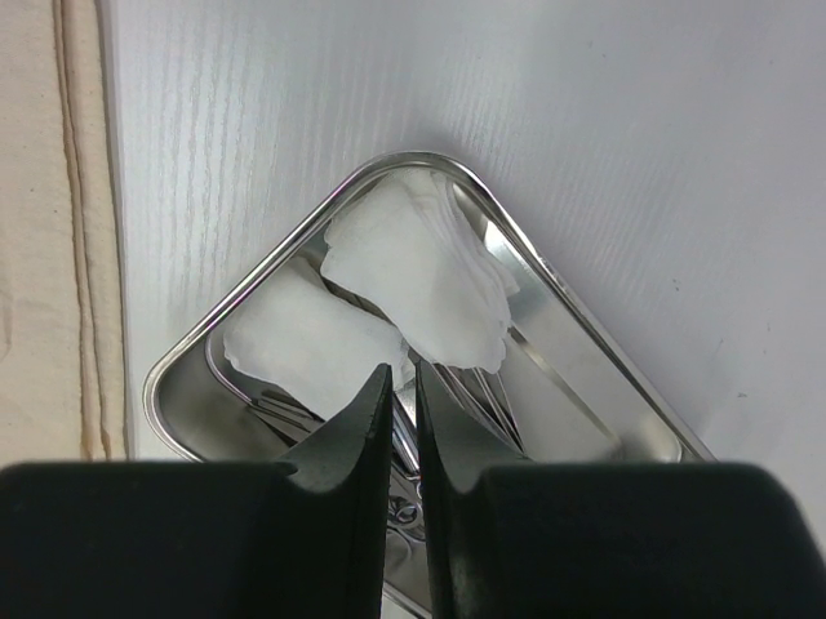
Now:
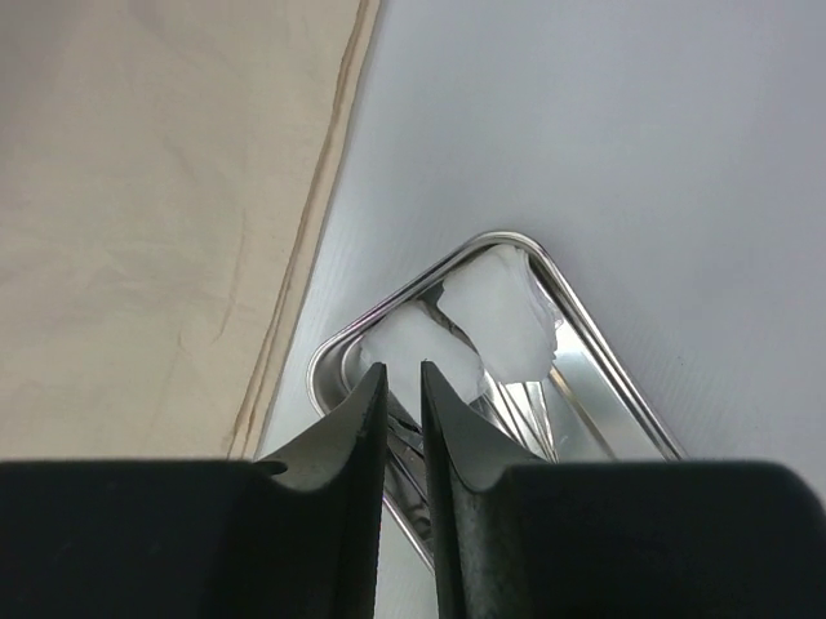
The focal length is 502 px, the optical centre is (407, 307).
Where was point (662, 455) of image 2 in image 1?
[647, 397]
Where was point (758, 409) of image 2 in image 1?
[768, 327]
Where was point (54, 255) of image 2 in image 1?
out of view
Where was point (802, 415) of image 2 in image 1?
[820, 327]
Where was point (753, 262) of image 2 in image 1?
[789, 129]
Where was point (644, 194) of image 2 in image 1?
[632, 33]
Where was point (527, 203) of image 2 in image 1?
[442, 72]
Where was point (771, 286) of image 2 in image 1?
[809, 163]
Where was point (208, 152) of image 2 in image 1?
out of view
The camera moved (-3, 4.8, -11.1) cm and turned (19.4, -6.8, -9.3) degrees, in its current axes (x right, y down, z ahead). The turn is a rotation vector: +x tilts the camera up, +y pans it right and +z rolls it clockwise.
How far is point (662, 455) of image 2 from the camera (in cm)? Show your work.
In image 1: (647, 397)
Lens distortion: small
Corrected for the turn = (647, 397) rotated by (-19.4, 6.8, 9.3) degrees = (732, 661)
Disparity in y = 661 − 455 = 206 px
Pixels from centre = 661 − 307 = 354 px
Depth = (focal length × move down − pixels from centre × move ahead) ÷ disparity = (502 × 4.8 − 354 × (-11.1)) ÷ 206 = (2409.6 − (-3929.4)) ÷ 206 = 6339 ÷ 206 = 30.8 cm
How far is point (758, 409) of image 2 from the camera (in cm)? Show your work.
In image 1: (768, 327)
Lens distortion: small
Corrected for the turn = (768, 327) rotated by (-19.4, 6.8, 9.3) degrees = (888, 598)
Disparity in y = 598 − 409 = 189 px
Pixels from centre = 598 − 307 = 291 px
Depth = (focal length × move down − pixels from centre × move ahead) ÷ disparity = (502 × 4.8 − 291 × (-11.1)) ÷ 189 = (2409.6 − (-3230.1)) ÷ 189 = 5639.7 ÷ 189 = 29.8 cm
